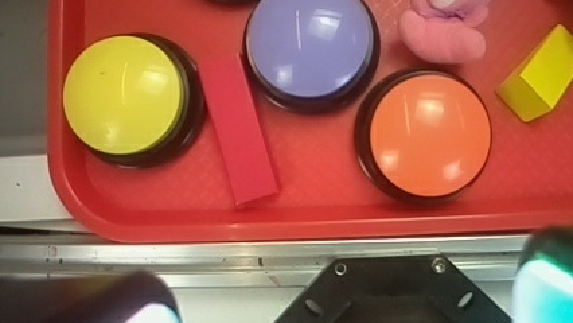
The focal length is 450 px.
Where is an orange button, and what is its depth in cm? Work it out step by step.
Location: (425, 131)
Endpoints: (354, 132), (491, 140)
Span in pixels = √((491 - 354)² + (140 - 132)²) = 137 px
Actual span ≈ 8.3 cm
Depth = focal length · actual span / span in pixels = 450 · 8.3 / 137 = 27.3 cm
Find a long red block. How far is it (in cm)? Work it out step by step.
Location: (242, 131)
Endpoints: (218, 57), (258, 199)
Span in pixels = √((258 - 218)² + (199 - 57)²) = 148 px
Actual span ≈ 9.5 cm
Depth = focal length · actual span / span in pixels = 450 · 9.5 / 148 = 28.9 cm
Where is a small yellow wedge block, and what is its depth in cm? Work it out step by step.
Location: (545, 74)
Endpoints: (527, 59), (564, 93)
Span in pixels = √((564 - 527)² + (93 - 59)²) = 50 px
Actual span ≈ 3.2 cm
Depth = focal length · actual span / span in pixels = 450 · 3.2 / 50 = 28.8 cm
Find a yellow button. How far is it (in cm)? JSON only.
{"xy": [124, 94], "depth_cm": 26.4}
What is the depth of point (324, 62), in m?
0.26
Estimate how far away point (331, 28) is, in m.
0.26
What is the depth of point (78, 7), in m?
0.29
